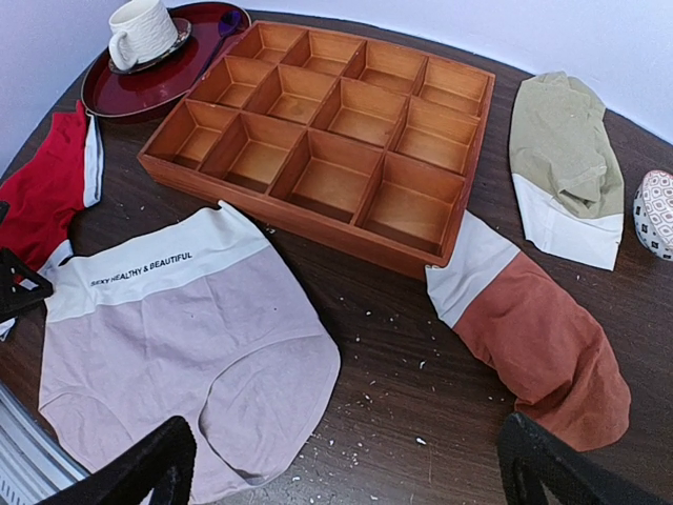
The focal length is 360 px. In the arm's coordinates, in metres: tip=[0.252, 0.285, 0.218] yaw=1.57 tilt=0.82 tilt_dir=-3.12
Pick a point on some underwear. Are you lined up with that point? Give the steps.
Underwear: at (187, 321)
Going straight down, the gripper lands at: (353, 413)
Error right in the image ≈ -0.155 m
Error up in the image ≈ 0.081 m
Image right, in the arm's axes = (cos(yaw), sin(yaw)) = (cos(1.57), sin(1.57)) = (0.001, 1.000)
Image up, in the arm's axes = (-sin(yaw), cos(yaw)) = (-1.000, 0.001)
Move = error right × image right + error up × image up = -0.155 × (0.001, 1.000) + 0.081 × (-1.000, 0.001) = (-0.081, -0.155) m
New position = tip + move = (0.252, 0.285) + (-0.081, -0.155) = (0.171, 0.130) m
Distance to move = √((-0.081)² + (-0.155)²) = 0.175 m
Lined up (within 0.02 m)? 0.175 ≥ 0.02, so no
